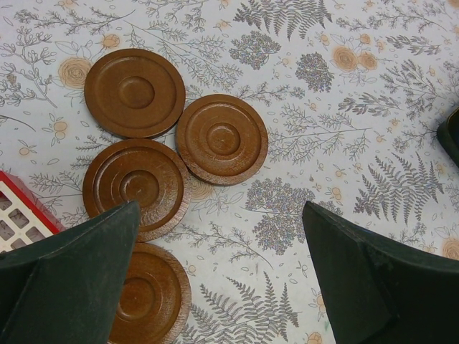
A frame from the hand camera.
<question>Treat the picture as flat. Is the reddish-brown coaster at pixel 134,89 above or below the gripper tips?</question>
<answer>The reddish-brown coaster at pixel 134,89 appears above the gripper tips in the picture.</answer>
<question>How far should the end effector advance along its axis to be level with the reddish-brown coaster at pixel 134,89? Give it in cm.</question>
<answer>Estimated 20cm.</answer>
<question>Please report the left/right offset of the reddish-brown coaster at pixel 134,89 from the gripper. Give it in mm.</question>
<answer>Probably 101mm to the left.</answer>
